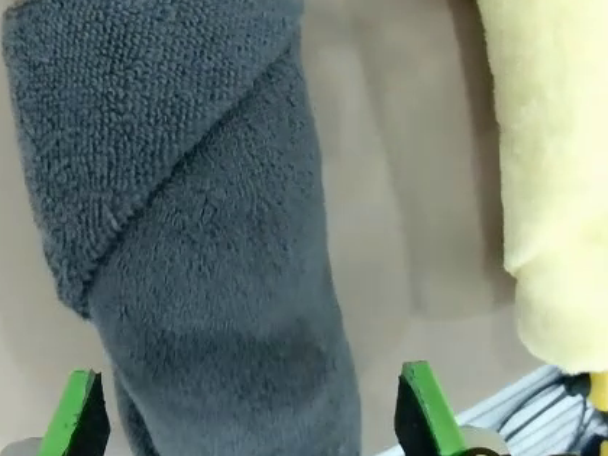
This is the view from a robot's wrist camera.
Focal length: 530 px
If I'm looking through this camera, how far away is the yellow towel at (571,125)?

about 17.4 cm

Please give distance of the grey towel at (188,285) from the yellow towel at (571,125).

about 14.5 cm

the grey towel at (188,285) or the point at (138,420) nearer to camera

the grey towel at (188,285)

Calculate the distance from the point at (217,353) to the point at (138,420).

about 6.1 cm

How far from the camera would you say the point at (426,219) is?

about 23.2 cm

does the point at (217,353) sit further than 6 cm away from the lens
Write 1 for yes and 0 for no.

1

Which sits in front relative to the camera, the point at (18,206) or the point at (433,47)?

the point at (18,206)

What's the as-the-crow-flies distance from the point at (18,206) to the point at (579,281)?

about 22.5 cm

